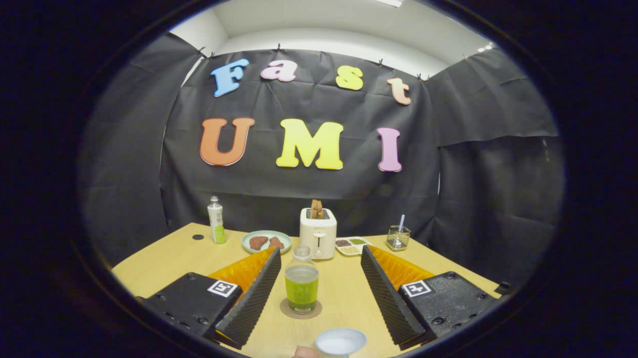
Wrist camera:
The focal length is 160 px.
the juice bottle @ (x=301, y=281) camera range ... 22 cm
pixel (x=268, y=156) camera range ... 78 cm
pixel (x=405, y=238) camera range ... 58 cm
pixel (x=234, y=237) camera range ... 63 cm
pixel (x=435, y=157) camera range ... 90 cm
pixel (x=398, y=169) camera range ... 88 cm
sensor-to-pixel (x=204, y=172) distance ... 72 cm
